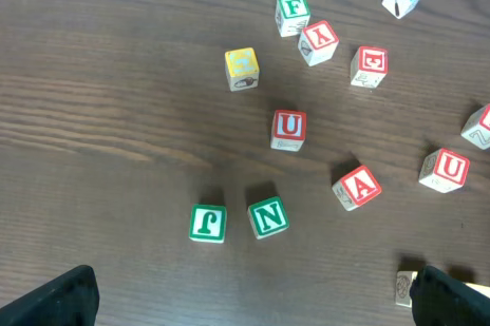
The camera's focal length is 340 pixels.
Camera view: the red-faced cube at pixel (356,189) left or right of the gripper?

right

How far should the end effector advance along its axis to be level with the green-lettered cube at pixel (208,216) in mm?

181

You're looking through the wrist camera. How would you move to aim straight at the yellow-faced cube at pixel (241,58) in mm? Count right and up as positive.

-10, 16

